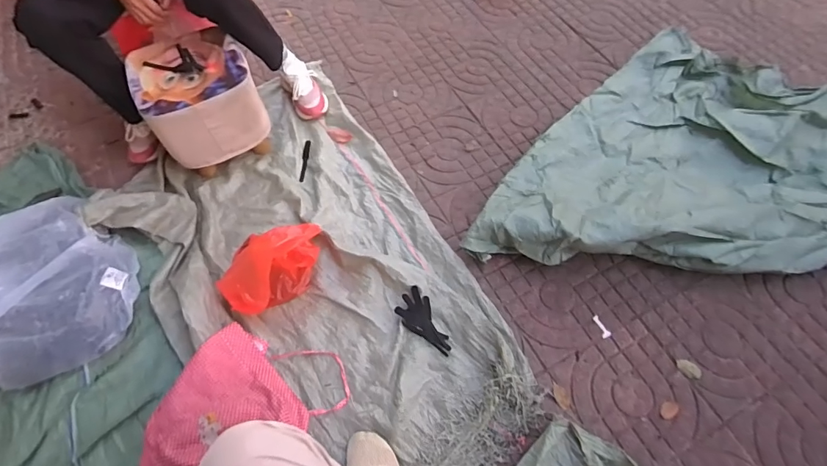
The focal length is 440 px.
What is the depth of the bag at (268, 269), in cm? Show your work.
Edges: (218, 290), (318, 247)
Actual size ≈ 23.6 cm
Apparent size = √((318 − 218)² + (290 − 247)²) = 109 px
Distance from the camera = focal length × actual size / apparent size = 440 × 23.6 / 109 = 95.3 cm
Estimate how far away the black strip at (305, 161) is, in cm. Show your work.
Edges: (308, 140), (301, 182)
Actual size ≈ 11.8 cm
Apparent size = √((308 − 301)² + (182 − 140)²) = 43 px
Distance from the camera = focal length × actual size / apparent size = 440 × 11.8 / 43 = 120.7 cm
